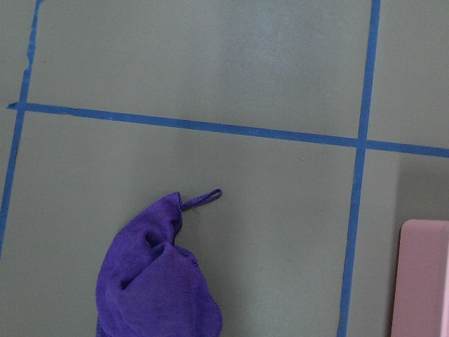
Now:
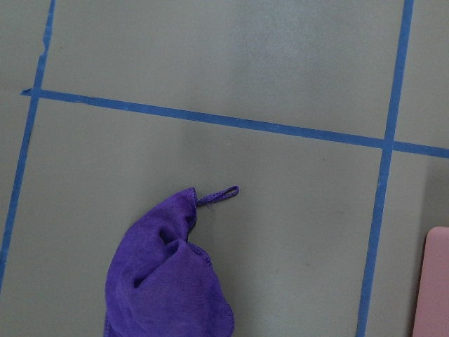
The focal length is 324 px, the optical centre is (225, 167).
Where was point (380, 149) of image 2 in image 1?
[354, 148]
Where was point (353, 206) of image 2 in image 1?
[331, 203]
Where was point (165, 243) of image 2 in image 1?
[152, 247]
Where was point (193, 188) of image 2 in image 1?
[178, 192]
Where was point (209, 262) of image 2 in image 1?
[196, 263]
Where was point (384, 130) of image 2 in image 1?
[357, 130]
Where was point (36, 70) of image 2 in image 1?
[21, 84]
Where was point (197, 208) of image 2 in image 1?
[182, 212]
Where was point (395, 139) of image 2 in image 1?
[368, 138]
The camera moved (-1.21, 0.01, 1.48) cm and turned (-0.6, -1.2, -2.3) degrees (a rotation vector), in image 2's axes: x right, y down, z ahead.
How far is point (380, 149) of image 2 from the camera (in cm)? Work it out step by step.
In image 1: (354, 148)
Lens distortion: small
Corrected for the turn = (354, 148) rotated by (0.6, 1.2, 2.3) degrees = (363, 150)
Disparity in x = 363 - 380 = -17 px
Pixels from centre = 363 - 225 = 138 px
Depth = (focal length × move right - pixels from centre × move ahead) / disparity = (324 × (-1.21) - 138 × 1.48) / (-17) = (-392.04 - 204.24) / (-17) = -596.28 / (-17) = 35.1 cm
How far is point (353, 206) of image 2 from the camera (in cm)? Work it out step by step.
In image 1: (331, 203)
Lens distortion: small
Corrected for the turn = (331, 203) rotated by (0.6, 1.2, 2.3) degrees = (337, 204)
Disparity in x = 337 - 353 = -16 px
Pixels from centre = 337 - 225 = 112 px
Depth = (focal length × move right - pixels from centre × move ahead) / disparity = (324 × (-1.21) - 112 × 1.48) / (-16) = (-392.04 - 165.76) / (-16) = -557.8 / (-16) = 34.9 cm
